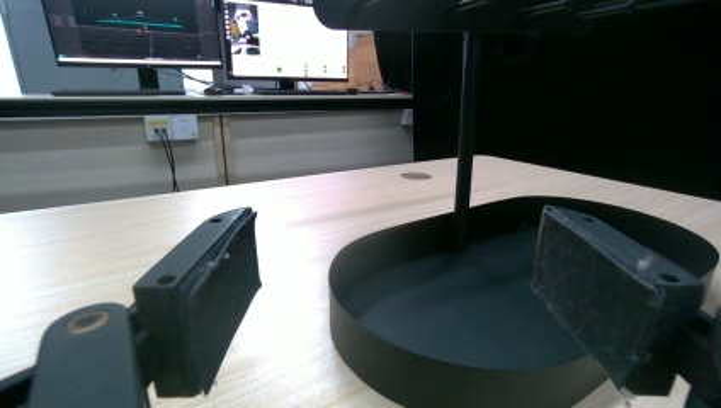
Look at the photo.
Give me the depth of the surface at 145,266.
Its depth is about 0.284 meters.

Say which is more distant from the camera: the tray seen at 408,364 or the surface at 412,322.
Looks like the surface at 412,322.

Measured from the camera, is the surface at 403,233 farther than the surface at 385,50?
No

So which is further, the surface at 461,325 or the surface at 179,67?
Looks like the surface at 179,67.

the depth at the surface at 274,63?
The depth is 1.302 meters.

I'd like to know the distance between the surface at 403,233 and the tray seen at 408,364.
Approximately 0.138 meters.

